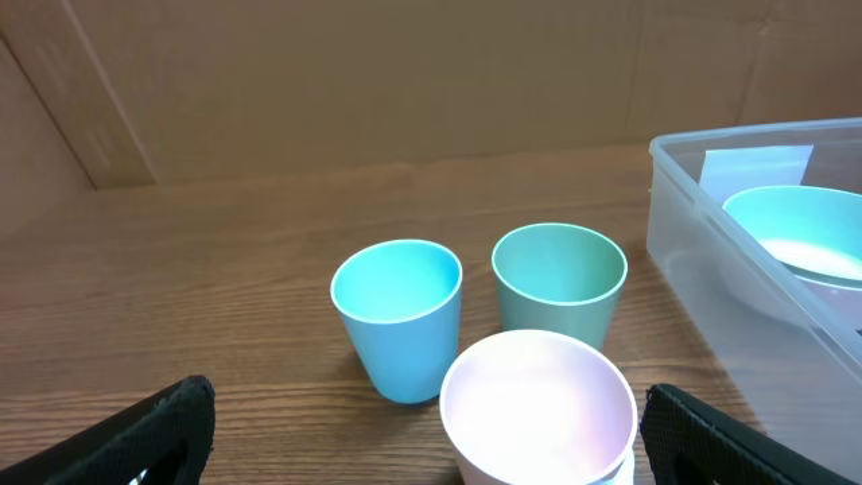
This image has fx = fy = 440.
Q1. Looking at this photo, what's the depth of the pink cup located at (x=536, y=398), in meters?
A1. The pink cup located at (x=536, y=398) is at a depth of 0.219 m.

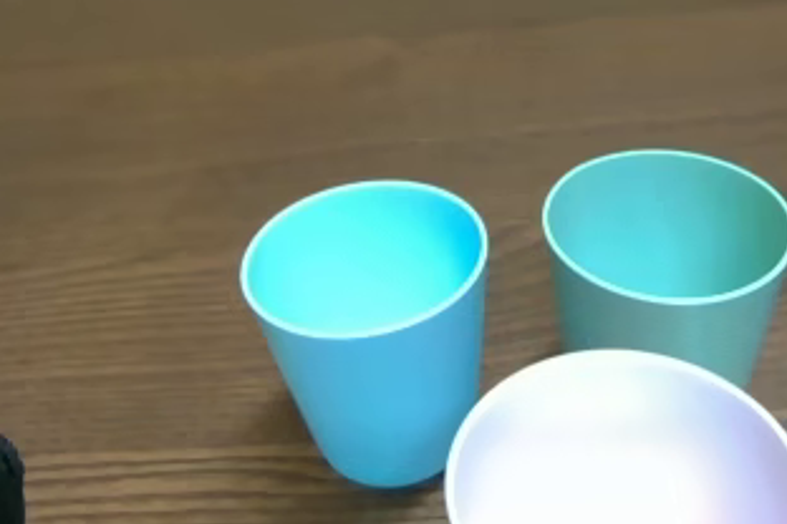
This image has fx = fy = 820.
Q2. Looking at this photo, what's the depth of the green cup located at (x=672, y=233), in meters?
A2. The green cup located at (x=672, y=233) is at a depth of 0.294 m.

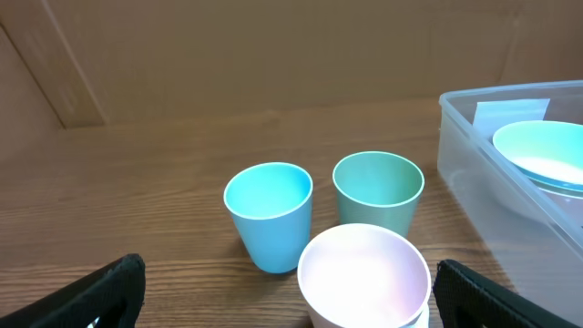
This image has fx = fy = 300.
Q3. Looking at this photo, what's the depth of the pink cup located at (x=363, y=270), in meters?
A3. The pink cup located at (x=363, y=270) is at a depth of 0.219 m.

